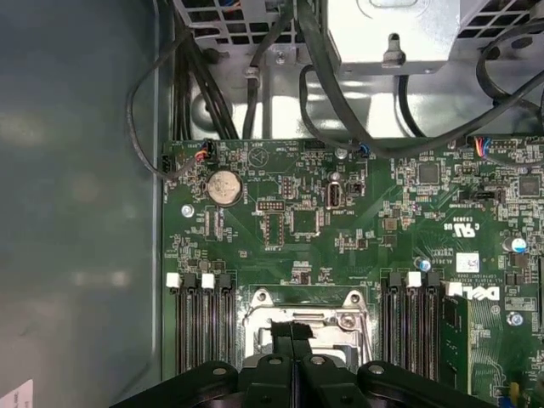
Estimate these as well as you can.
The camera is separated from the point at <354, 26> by 12 cm.
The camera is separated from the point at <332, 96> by 14 cm.
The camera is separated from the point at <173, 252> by 21 cm.
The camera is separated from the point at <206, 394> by 10 cm.
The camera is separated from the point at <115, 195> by 16 cm.
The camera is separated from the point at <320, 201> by 21 cm.
